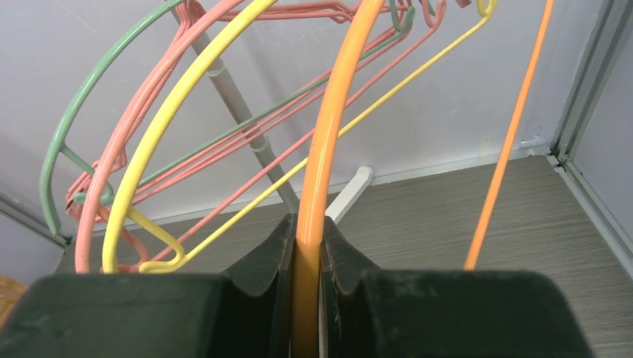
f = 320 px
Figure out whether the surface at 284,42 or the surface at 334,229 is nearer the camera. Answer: The surface at 334,229 sits closer.
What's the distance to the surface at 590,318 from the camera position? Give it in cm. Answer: About 41.7 cm from the camera.
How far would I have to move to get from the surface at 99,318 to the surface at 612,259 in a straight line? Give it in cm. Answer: Straight line: 62.1 cm.
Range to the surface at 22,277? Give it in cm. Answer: The depth is 75.3 cm.
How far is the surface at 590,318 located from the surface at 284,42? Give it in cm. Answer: 56.1 cm
